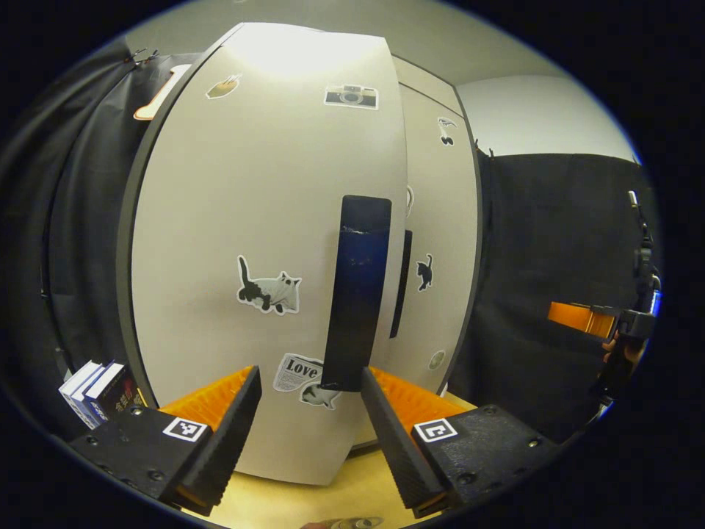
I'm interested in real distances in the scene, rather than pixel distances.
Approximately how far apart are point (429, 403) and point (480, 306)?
0.67 meters

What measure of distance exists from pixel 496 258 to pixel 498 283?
0.295ft

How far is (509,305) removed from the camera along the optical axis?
0.63m

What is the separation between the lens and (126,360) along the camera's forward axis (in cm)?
33.3

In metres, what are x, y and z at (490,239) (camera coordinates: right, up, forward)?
(0.456, 0.090, 0.673)

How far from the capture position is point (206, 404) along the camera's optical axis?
74mm

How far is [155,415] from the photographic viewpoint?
4.6cm

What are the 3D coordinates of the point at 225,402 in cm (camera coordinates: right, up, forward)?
(-5.7, -7.6, 8.2)

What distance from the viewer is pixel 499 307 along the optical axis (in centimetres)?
63.5

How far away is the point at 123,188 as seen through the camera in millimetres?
315

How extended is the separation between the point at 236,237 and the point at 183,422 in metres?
0.12

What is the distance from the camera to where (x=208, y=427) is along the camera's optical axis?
0.175 ft

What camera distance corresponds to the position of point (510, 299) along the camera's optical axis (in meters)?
0.63

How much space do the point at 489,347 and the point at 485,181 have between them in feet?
2.04
